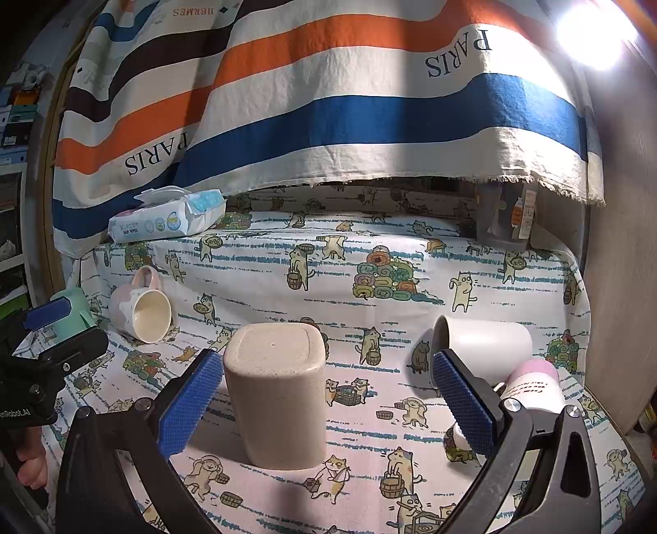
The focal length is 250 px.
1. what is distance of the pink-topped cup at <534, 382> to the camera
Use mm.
139mm
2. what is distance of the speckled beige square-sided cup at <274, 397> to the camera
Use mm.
132mm
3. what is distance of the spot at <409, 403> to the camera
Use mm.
228mm
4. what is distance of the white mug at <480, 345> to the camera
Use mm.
215mm
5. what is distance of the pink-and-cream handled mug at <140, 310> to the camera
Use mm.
293mm
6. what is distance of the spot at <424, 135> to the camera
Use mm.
266mm
